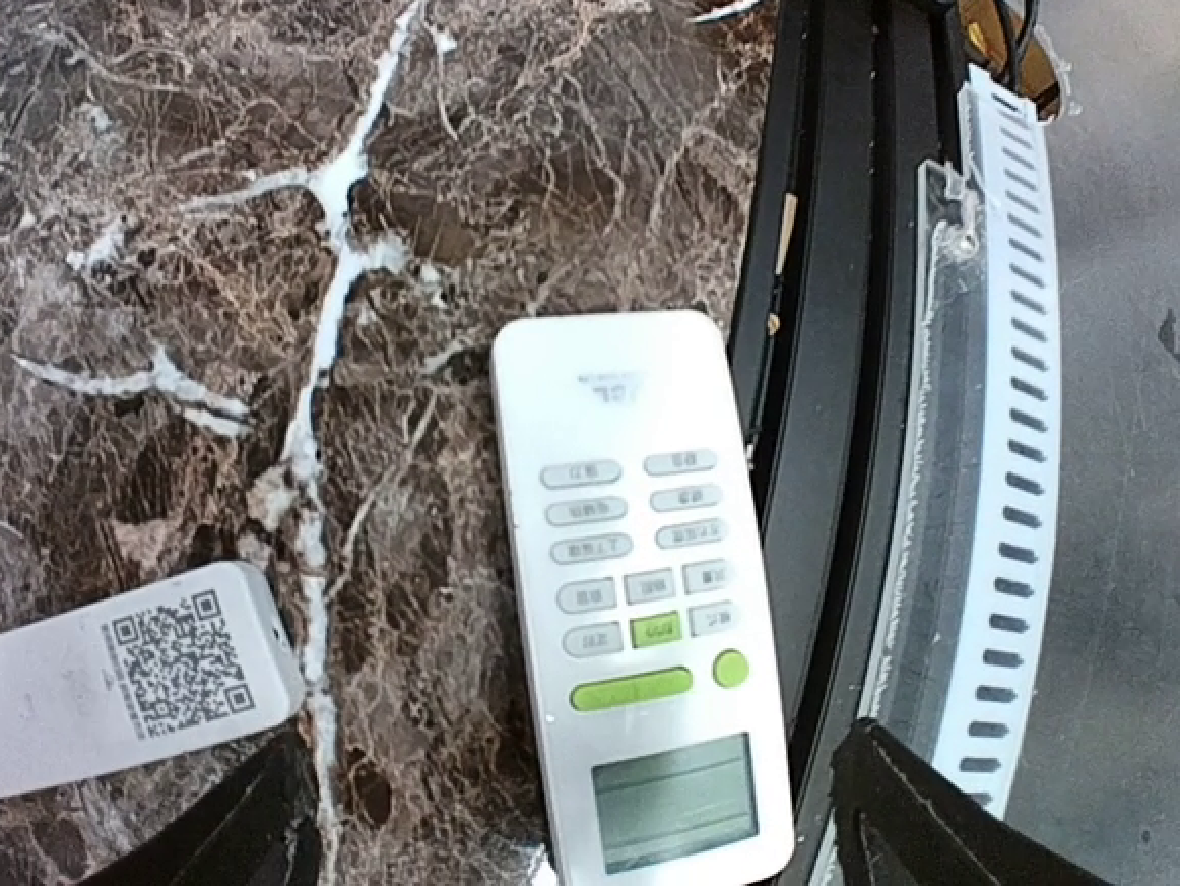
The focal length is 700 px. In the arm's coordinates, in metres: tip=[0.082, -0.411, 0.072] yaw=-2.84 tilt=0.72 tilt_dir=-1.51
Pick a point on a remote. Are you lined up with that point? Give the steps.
Remote: pixel (626, 474)
Going straight down, the gripper lands at: (534, 723)
Gap right in the image ≈ 0.019 m
Gap up in the image ≈ 0.053 m
Image right, in the arm's axes = (cos(yaw), sin(yaw)) = (cos(-2.84), sin(-2.84)) = (-0.955, -0.297)
Image up, in the arm's axes = (-sin(yaw), cos(yaw)) = (0.297, -0.955)
Move = gap right * image right + gap up * image up = 0.019 * (-0.955, -0.297) + 0.053 * (0.297, -0.955) = (-0.002, -0.056) m
Target = tip + move = (0.082, -0.411) + (-0.002, -0.056) = (0.080, -0.467) m
Length of the move = sqrt((-0.002)^2 + (-0.056)^2) = 0.056 m
Lined up (within 0.02 m)? 0.056 >= 0.02, so no
